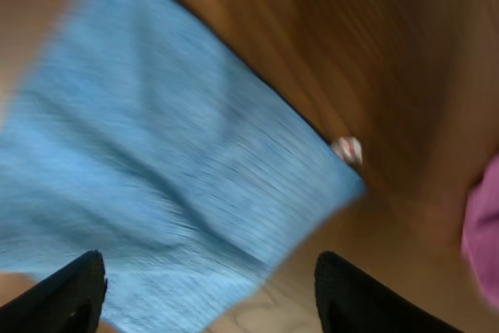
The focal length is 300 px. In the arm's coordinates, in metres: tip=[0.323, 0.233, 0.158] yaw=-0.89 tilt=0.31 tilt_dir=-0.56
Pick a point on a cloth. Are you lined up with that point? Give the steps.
Cloth: at (156, 165)
Going straight down, the gripper lands at: (148, 143)
Offset right in the image ~ 0.006 m
Offset up in the image ~ -0.019 m
Image right, in the arm's axes = (cos(yaw), sin(yaw)) = (cos(-0.89), sin(-0.89)) = (0.629, -0.777)
Image up, in the arm's axes = (-sin(yaw), cos(yaw)) = (0.777, 0.629)
Move = offset right * image right + offset up * image up = 0.006 * (0.629, -0.777) + (-0.019) * (0.777, 0.629) = (-0.011, -0.017) m
Goal = tip + move = (0.323, 0.233) + (-0.011, -0.017) = (0.312, 0.216) m
Distance to move = sqrt((-0.011)**2 + (-0.017)**2) = 0.02025 m
Lined up (within 0.02 m)? 0.02025 >= 0.02, so no
